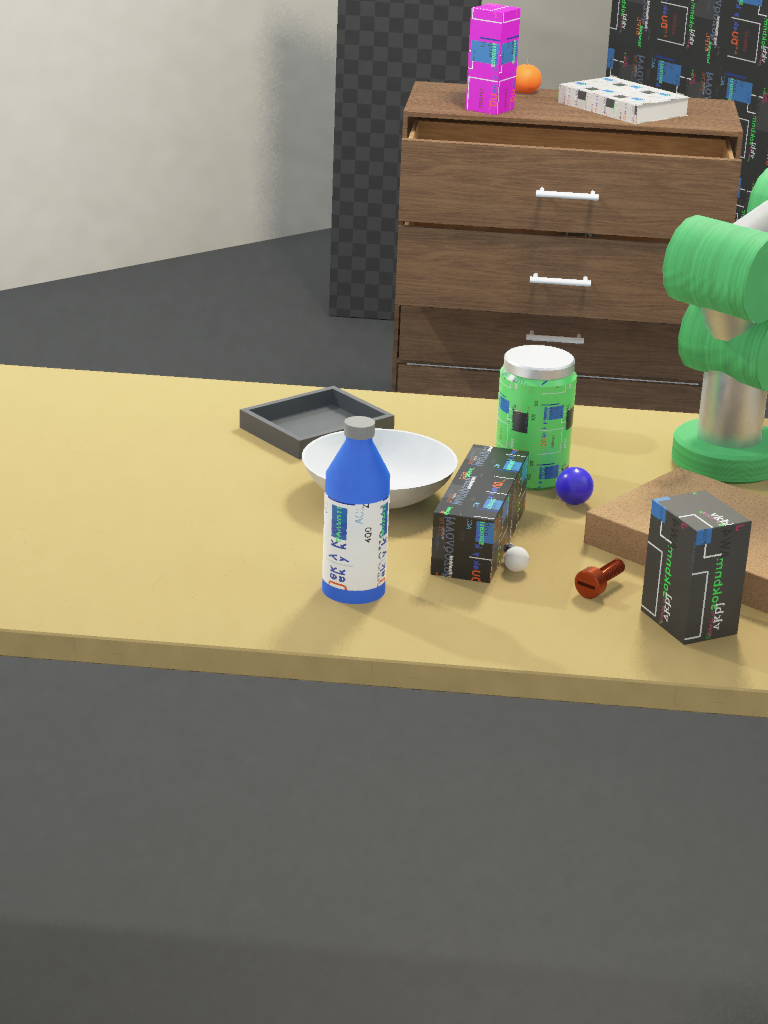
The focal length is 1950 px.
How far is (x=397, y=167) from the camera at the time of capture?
4985 mm

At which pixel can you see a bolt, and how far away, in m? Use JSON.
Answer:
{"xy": [597, 578], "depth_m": 1.966}

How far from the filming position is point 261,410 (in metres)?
2.365

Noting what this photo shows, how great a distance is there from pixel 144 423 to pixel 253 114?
133.55 inches

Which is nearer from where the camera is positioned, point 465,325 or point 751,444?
point 751,444

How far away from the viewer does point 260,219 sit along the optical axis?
18.832 feet

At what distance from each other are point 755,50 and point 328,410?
3.944 meters

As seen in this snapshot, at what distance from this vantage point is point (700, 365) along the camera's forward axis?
2258 mm

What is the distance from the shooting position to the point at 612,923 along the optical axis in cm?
278.9

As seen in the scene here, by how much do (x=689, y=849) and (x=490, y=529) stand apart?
1.161m

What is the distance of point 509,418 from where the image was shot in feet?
7.203

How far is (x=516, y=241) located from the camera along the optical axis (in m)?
3.612

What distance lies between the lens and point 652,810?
3.061m

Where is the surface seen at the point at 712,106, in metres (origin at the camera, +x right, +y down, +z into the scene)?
(0.647, -0.799, 3.846)

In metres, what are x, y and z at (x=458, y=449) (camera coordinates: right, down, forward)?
(0.089, -0.074, 2.326)

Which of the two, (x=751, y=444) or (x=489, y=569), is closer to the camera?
(x=489, y=569)

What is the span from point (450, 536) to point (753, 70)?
4343 mm

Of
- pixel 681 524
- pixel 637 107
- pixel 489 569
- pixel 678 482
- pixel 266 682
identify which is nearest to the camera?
pixel 681 524
